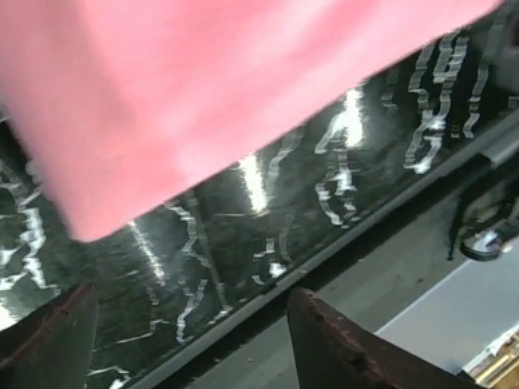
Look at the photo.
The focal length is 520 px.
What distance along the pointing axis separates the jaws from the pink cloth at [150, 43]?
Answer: Still 0.022 metres.
